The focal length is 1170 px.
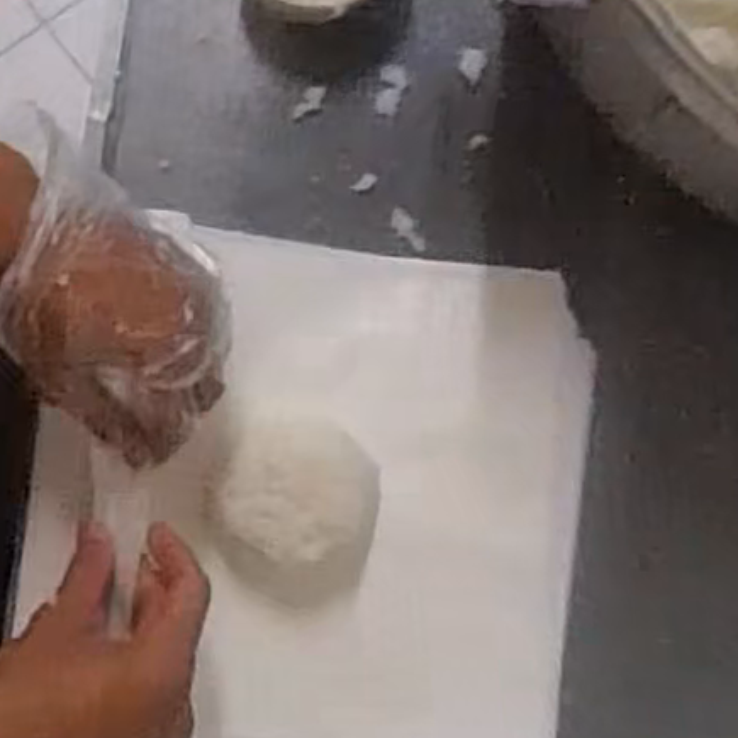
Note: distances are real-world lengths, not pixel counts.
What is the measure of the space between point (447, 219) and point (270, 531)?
7.63 inches

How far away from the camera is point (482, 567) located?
636 millimetres

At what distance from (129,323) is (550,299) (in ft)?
0.805

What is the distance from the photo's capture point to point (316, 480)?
588 mm

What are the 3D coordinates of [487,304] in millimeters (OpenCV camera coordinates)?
(62, -36, 641)

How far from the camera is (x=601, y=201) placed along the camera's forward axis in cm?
64.9

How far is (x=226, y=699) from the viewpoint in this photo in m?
0.615

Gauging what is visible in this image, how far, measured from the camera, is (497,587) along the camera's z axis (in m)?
0.635

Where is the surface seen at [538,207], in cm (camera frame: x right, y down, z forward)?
(9.1, -8.9, 64.5)

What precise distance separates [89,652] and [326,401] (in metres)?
0.187

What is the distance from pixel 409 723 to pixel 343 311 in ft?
0.684

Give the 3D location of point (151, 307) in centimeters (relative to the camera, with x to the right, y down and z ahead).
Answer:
(-9.5, -2.7, 50.5)

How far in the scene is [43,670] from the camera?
0.489 metres

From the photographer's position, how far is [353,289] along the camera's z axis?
2.073ft

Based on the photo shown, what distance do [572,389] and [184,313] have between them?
23.1cm

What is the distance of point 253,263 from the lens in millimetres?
616

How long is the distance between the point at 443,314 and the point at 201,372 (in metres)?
0.165

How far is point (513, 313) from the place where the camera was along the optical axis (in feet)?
2.104
